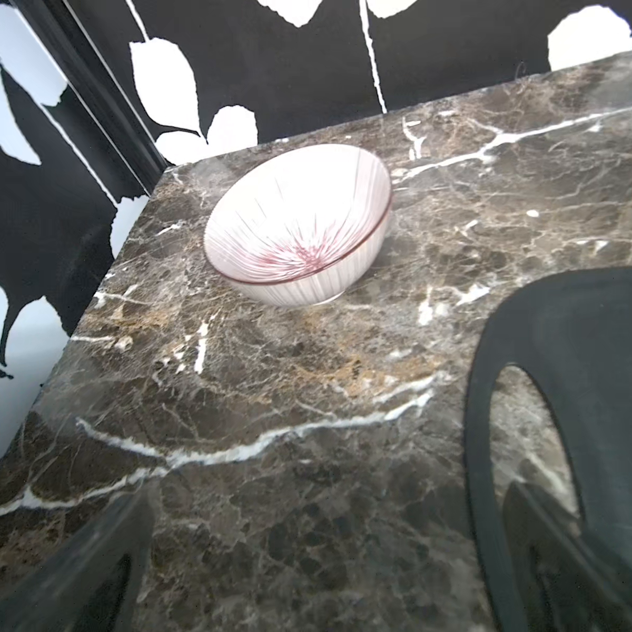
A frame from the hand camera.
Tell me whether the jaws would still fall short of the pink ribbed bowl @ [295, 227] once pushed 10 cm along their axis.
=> yes
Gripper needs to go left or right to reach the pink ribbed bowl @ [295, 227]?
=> left
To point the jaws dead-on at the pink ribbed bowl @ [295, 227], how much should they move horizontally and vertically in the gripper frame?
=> 1.7 cm to the left and 2.2 cm up
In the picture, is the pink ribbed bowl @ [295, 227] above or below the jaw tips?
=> above
